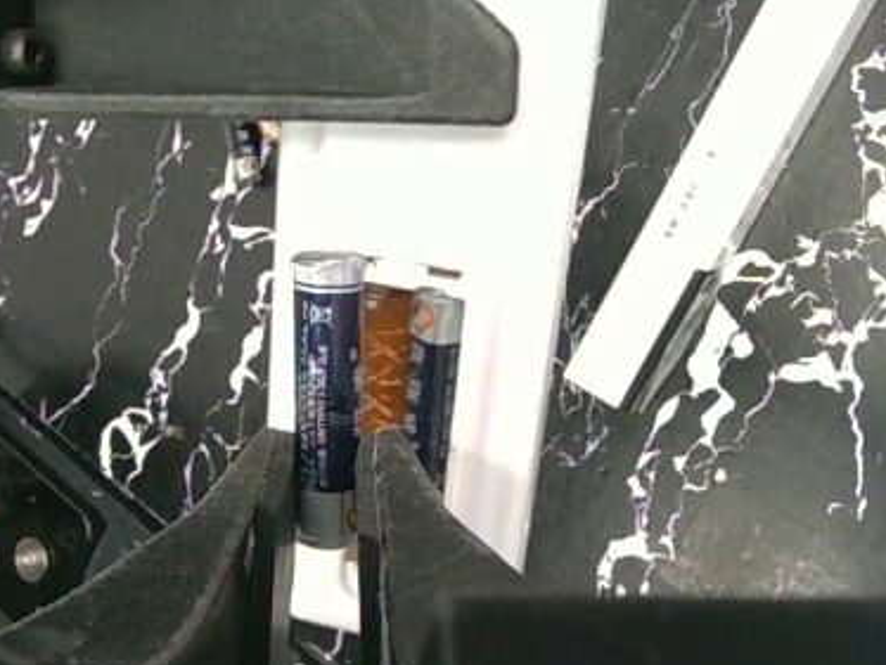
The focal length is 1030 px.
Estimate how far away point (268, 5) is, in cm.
14.7
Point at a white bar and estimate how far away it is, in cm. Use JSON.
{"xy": [778, 81], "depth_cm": 30.7}
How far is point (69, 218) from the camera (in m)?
0.476
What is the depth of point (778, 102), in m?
0.307
